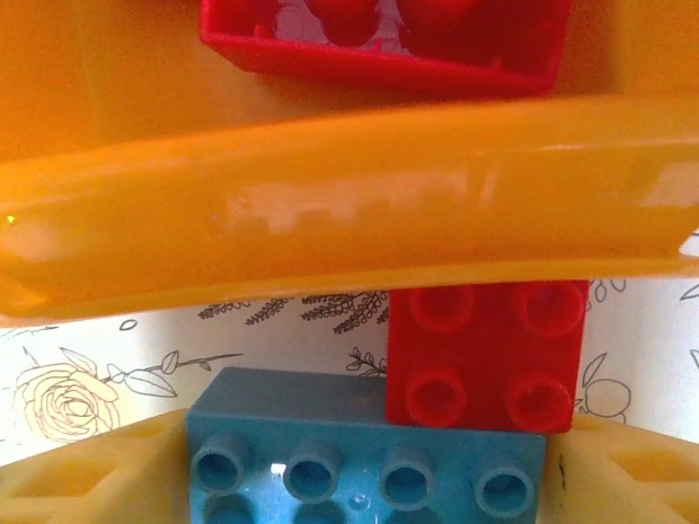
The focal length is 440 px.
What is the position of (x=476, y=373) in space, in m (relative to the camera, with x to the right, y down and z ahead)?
(0.021, 0.018, 0.072)

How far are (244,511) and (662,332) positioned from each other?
88mm

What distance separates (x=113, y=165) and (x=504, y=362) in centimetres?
6.1

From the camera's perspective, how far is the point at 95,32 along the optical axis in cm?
8.3

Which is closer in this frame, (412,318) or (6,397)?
(412,318)

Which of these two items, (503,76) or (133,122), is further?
(133,122)

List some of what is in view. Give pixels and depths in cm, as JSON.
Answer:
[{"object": "red brick", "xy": [484, 355], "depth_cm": 7.1}, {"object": "blue brick", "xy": [365, 462], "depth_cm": 7.6}]

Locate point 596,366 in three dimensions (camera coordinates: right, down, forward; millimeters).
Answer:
(51, 22, 90)

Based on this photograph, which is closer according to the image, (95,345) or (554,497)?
(554,497)

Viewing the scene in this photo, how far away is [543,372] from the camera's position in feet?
0.23

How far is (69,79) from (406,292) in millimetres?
73

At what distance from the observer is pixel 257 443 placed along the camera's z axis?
3.05 inches

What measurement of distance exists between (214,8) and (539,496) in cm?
9.3

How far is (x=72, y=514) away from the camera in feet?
0.19

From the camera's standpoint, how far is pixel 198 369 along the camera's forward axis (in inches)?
3.85

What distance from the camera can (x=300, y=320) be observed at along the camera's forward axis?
93mm

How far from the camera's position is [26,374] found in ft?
0.33

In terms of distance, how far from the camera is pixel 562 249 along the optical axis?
52 mm
